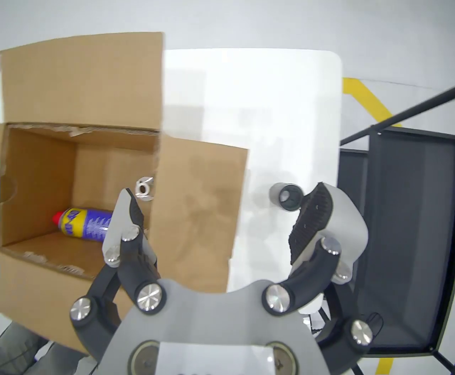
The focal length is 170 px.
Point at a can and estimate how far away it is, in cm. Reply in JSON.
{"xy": [85, 222], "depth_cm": 33.9}
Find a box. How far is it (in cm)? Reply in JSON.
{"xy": [199, 198], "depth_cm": 23.2}
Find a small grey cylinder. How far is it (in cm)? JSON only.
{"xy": [285, 195], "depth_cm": 32.2}
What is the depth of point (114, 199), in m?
0.399
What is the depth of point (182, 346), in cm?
4.3
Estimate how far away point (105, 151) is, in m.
0.400
